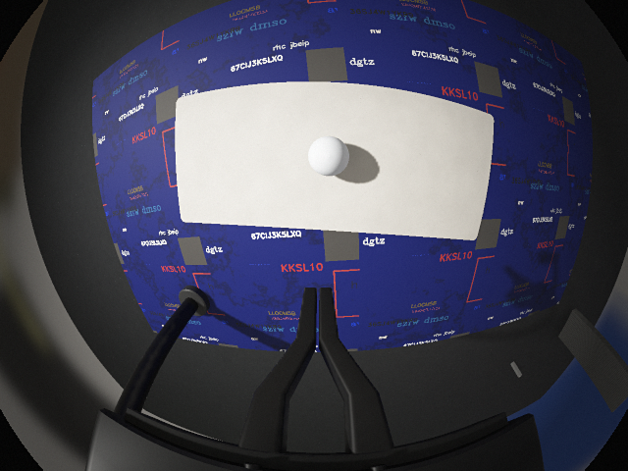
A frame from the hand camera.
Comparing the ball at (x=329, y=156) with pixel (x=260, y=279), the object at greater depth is pixel (x=260, y=279).
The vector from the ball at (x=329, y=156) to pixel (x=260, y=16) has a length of 13.6 in.
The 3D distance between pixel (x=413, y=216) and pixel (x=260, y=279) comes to 13.9 in.
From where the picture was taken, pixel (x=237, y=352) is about 58.1 in away.
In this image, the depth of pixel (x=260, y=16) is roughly 11.1 in.
